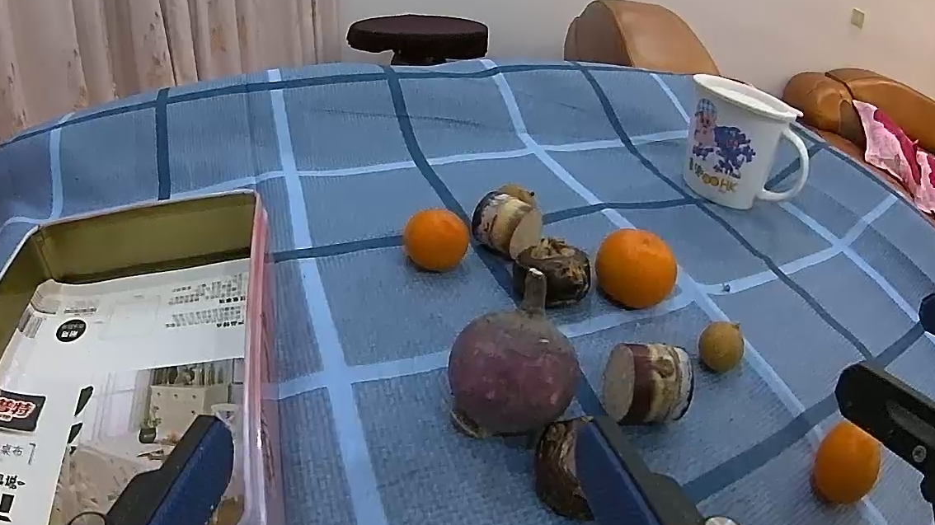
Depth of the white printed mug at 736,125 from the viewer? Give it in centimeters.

32.6

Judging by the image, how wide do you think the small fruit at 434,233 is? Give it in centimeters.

3.6

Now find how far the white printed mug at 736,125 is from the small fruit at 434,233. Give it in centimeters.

27.3

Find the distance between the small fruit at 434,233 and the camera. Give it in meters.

0.273

